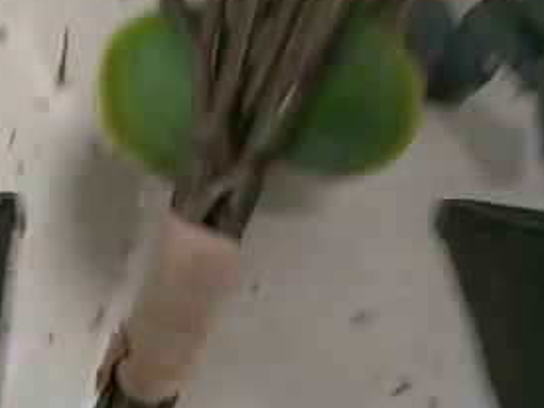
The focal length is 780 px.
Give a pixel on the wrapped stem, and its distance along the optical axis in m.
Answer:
(176,304), 0.118 m

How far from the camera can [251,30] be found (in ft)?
0.360

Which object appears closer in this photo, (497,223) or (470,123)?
(497,223)

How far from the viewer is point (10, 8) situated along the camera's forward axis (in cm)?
13.3

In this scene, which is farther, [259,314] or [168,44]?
[259,314]

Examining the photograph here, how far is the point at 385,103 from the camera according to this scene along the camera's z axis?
11.6 cm

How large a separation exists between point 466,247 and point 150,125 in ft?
0.157

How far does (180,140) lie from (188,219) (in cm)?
1.2

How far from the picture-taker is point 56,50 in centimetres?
13.6

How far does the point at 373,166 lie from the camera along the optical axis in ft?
0.398

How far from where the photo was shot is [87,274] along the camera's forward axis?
5.40 inches

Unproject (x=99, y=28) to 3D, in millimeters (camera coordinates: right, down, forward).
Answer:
(-31, -32, 137)

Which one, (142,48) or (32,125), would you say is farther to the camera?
(32,125)

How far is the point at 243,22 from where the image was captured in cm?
11.0

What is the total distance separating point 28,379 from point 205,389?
0.103ft

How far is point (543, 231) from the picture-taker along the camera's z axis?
0.298 ft

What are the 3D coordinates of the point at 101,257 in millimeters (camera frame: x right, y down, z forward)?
(-30, 9, 138)

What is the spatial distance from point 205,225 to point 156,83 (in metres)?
0.022
